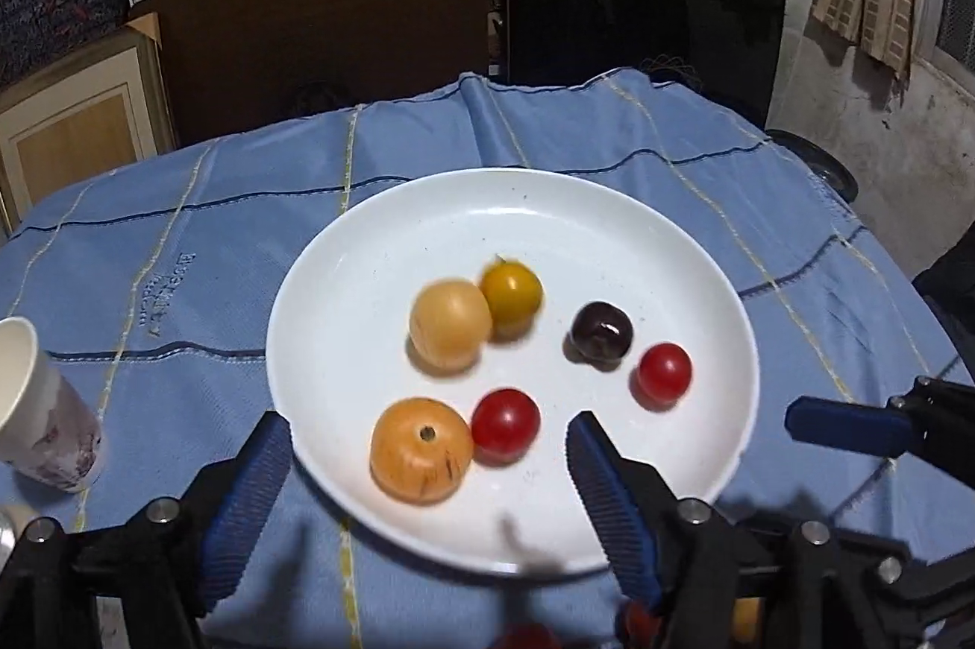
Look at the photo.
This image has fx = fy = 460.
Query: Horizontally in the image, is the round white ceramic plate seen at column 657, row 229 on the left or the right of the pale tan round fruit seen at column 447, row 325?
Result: Right
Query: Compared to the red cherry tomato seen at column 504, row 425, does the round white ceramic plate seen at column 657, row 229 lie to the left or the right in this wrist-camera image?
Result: Right
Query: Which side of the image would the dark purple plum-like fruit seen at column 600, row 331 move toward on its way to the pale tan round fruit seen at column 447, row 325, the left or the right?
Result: Left
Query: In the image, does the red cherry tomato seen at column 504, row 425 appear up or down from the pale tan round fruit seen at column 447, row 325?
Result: Down
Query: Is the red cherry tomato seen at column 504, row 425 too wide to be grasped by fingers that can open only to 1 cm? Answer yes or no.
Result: Yes
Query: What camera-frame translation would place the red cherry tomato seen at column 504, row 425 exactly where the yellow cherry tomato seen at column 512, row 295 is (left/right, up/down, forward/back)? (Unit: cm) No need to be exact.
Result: Right: 1 cm / up: 5 cm / forward: 4 cm
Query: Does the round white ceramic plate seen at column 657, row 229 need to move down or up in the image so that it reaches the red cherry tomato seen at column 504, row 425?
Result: Down
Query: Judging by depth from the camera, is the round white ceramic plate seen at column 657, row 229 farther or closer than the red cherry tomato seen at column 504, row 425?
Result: Farther
